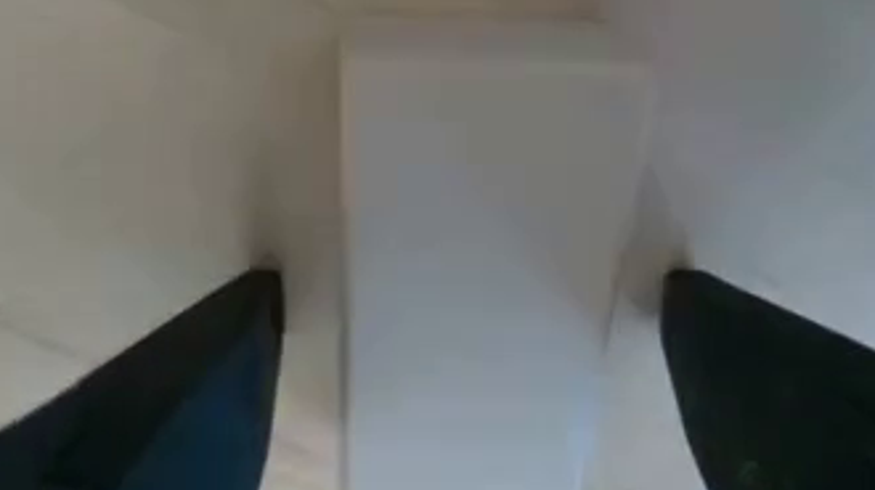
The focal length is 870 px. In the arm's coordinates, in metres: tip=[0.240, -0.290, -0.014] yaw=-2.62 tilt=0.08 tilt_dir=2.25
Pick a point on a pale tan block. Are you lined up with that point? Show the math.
Pale tan block: pixel (494, 271)
Spot straight below the gripper: (478, 322)
Gap right in the picture ≈ 0.001 m
Gap up in the picture ≈ 0.012 m
Picture right, in the arm's axes = (cos(yaw), sin(yaw)) = (cos(-2.62), sin(-2.62)) = (-0.867, -0.498)
Picture up, in the arm's axes = (-sin(yaw), cos(yaw)) = (0.498, -0.867)
Move = gap right * picture right + gap up * picture up = 0.001 * (-0.867, -0.498) + 0.012 * (0.498, -0.867) = (0.005, -0.011) m
New position = tip + move = (0.240, -0.290) + (0.005, -0.011) = (0.245, -0.301) m
Length of the move = sqrt(0.005^2 + (-0.011)^2) = 0.012 m
Lined up (within 0.02 m)? 0.012 < 0.02, so yes
